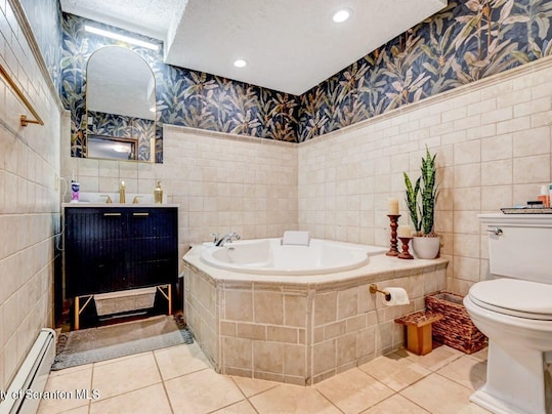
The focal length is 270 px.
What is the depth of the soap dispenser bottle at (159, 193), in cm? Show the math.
Edges: (158, 181), (158, 203)
Real size ≈ 21.5 cm
Size in pixels = 203 − 181 = 22 px
Depth = focal length × real size ÷ size in pixels = 270 × 21.5 ÷ 22 = 263.9 cm
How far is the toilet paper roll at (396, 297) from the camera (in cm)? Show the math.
Edges: (384, 296), (409, 297)
Real size ≈ 14.8 cm
Size in pixels = √((409 − 384)² + (297 − 296)²) = 25 px
Depth = focal length × real size ÷ size in pixels = 270 × 14.8 ÷ 25 = 159.8 cm
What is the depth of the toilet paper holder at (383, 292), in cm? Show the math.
Edges: (369, 286), (391, 298)
Real size ≈ 15.3 cm
Size in pixels = √((391 − 369)² + (298 − 286)²) = 25 px
Depth = focal length × real size ÷ size in pixels = 270 × 15.3 ÷ 25 = 165.2 cm
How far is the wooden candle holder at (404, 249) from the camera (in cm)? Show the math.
Edges: (405, 237), (405, 259)
Real size ≈ 17.6 cm
Size in pixels = 259 − 237 = 22 px
Depth = focal length × real size ÷ size in pixels = 270 × 17.6 ÷ 22 = 216.0 cm
